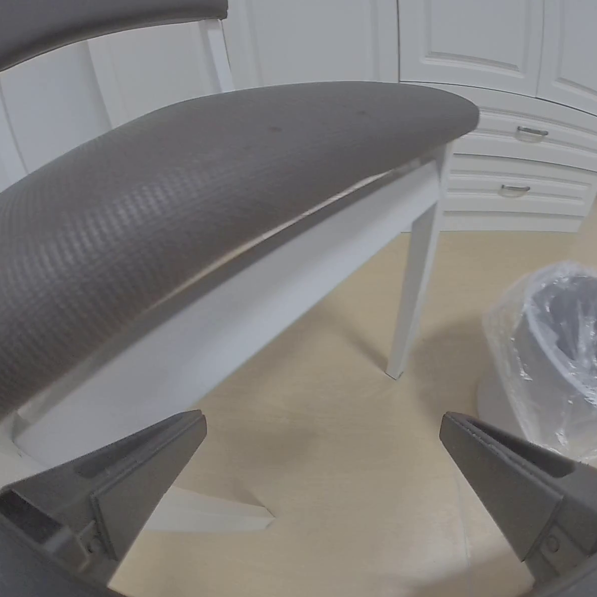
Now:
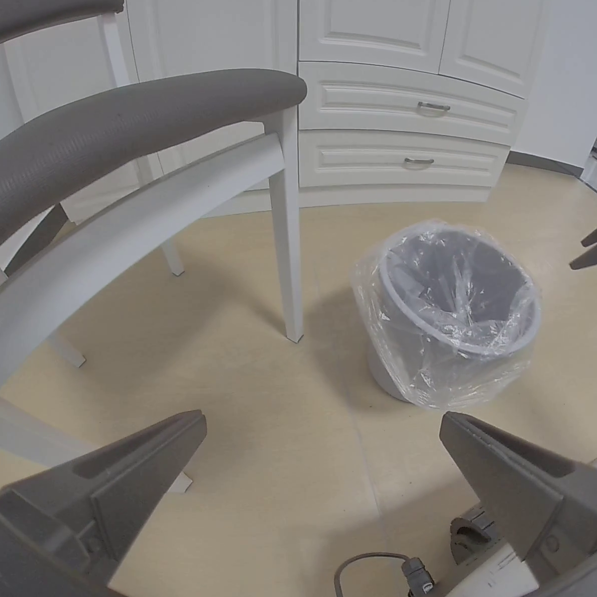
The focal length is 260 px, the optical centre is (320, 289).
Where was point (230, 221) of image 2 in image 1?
hidden
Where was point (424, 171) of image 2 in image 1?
[520, 199]
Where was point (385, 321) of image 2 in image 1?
[524, 377]
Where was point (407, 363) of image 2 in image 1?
[543, 421]
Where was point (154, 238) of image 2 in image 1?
[332, 281]
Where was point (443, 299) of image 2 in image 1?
[566, 346]
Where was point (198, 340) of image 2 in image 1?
[290, 367]
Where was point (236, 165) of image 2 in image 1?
[407, 196]
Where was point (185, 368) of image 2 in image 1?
[275, 396]
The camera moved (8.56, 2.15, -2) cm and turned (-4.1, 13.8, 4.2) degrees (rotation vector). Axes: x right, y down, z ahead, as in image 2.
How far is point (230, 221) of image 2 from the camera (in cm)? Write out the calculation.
Same point in image 1: hidden, so can't triangulate
Estimated depth ≈ 80.1 cm
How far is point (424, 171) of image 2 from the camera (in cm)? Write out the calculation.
Same point in image 1: (520, 199)
Lens distortion: too large to triangulate
Estimated depth ≈ 81.6 cm
